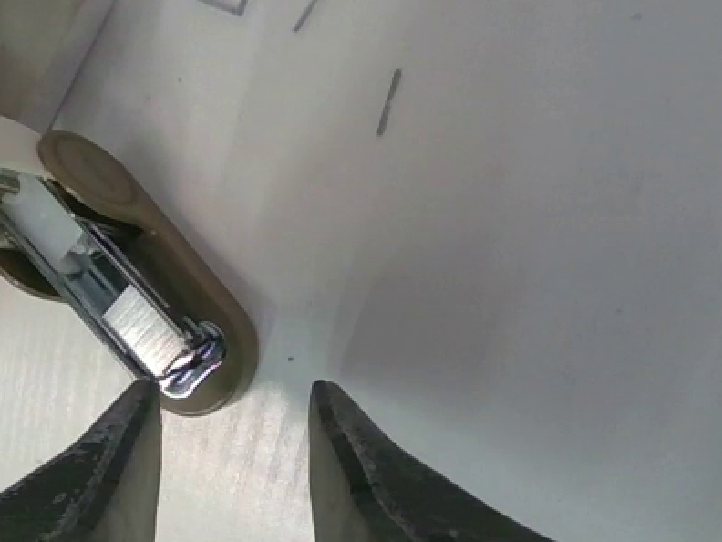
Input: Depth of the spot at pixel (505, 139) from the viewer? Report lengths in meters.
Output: Roughly 0.143 meters from the viewpoint.
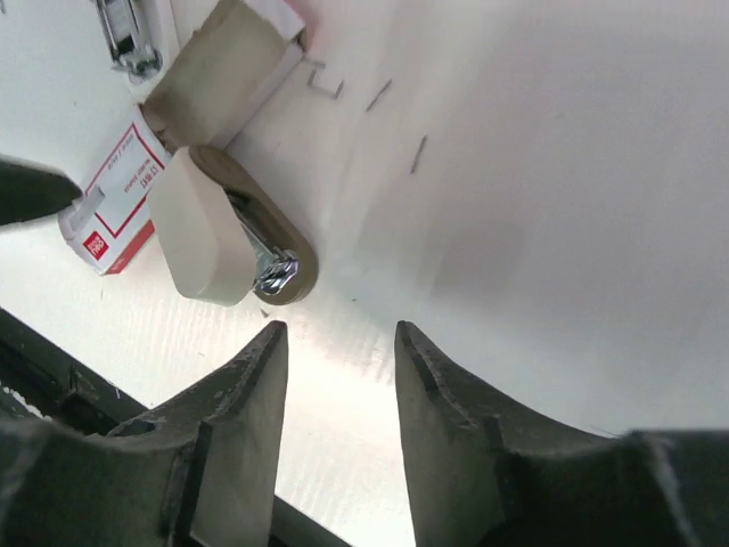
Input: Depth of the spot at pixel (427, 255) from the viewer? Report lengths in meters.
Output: Roughly 0.161 meters from the viewpoint.
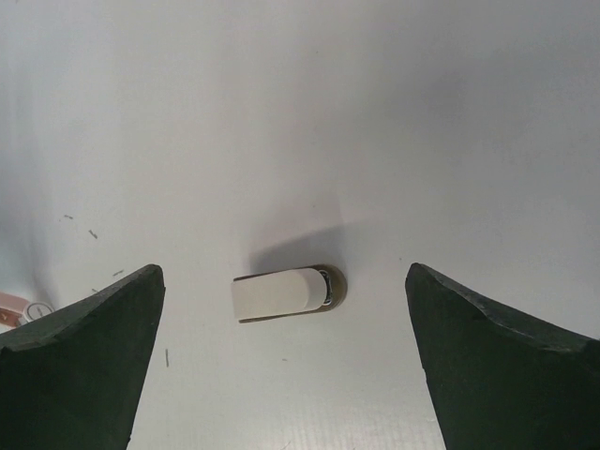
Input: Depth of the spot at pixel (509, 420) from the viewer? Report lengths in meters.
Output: Roughly 0.082 meters from the viewpoint.
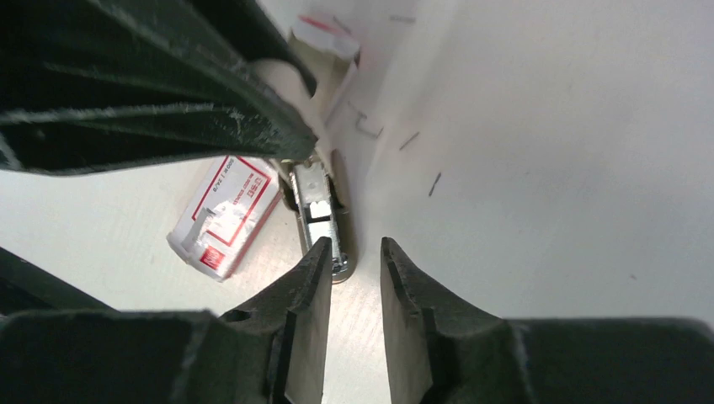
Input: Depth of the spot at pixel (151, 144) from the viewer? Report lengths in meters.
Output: Roughly 0.104 meters from the viewpoint.
